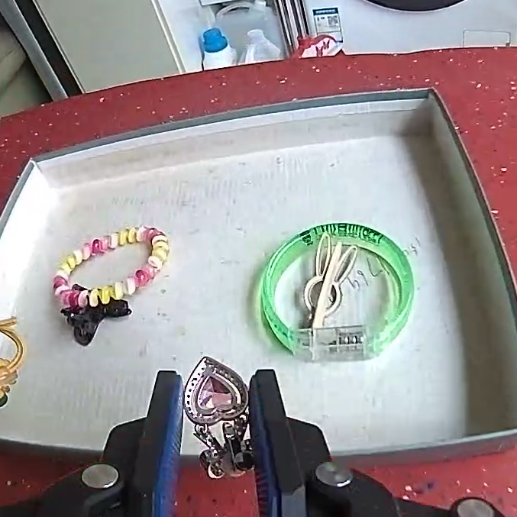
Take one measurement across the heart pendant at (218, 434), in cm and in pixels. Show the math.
Physical size ≈ 3.3 cm
Edges: (211, 357), (223, 477)
Size in pixels = √((223 - 211)² + (477 - 357)²) = 121 px
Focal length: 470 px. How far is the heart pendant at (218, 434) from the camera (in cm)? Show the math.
Depth = focal length × physical size / size in pixels = 470 × 3.3 / 121 = 12.8 cm
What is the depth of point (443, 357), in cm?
19.5
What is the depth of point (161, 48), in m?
0.918
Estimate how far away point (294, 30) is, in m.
1.052
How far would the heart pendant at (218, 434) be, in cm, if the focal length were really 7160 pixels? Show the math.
Depth = focal length × physical size / size in pixels = 7160 × 3.3 / 121 = 195.3 cm
